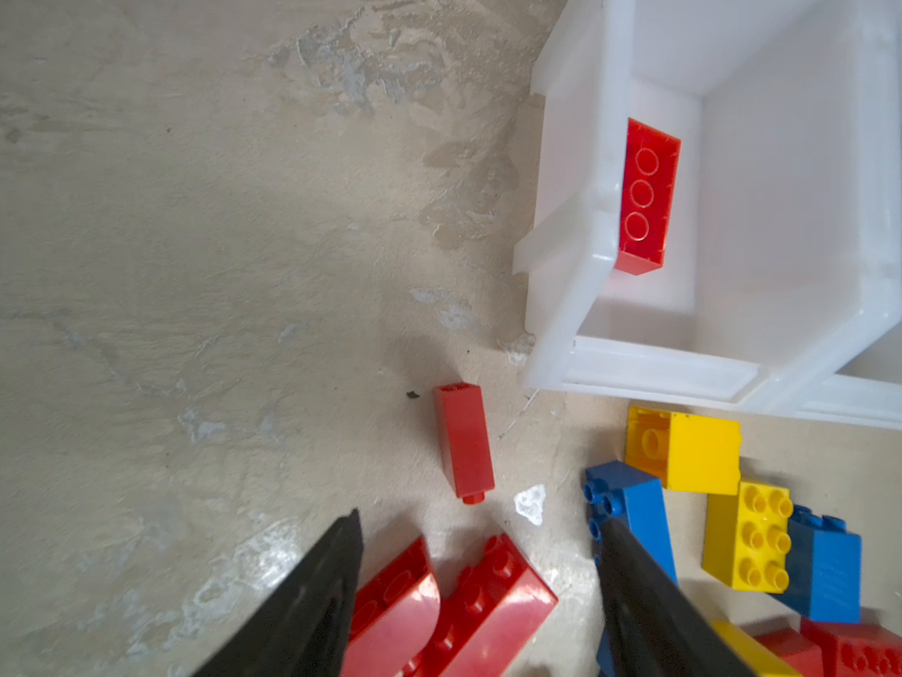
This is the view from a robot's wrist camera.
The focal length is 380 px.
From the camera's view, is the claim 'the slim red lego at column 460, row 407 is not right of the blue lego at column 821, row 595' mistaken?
no
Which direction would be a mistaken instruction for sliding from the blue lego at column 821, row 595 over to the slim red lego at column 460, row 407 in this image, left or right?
right
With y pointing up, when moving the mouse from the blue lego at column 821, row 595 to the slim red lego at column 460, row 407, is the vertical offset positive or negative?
positive
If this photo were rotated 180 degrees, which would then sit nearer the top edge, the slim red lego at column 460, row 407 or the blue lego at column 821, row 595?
the blue lego
